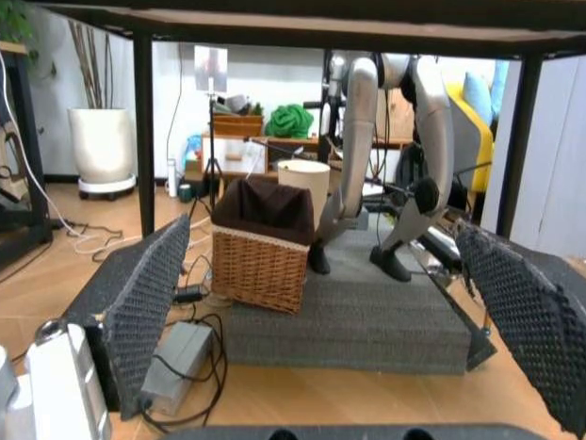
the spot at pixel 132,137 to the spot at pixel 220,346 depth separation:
136.4 centimeters.
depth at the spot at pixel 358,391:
89.3 centimeters.
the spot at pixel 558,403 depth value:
8.8 centimeters.
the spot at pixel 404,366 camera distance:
95.9 centimeters.
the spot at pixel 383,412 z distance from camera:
83.6 centimeters.
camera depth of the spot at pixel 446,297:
116.1 centimeters.
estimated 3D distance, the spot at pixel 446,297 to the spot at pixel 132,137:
232.6 centimeters.
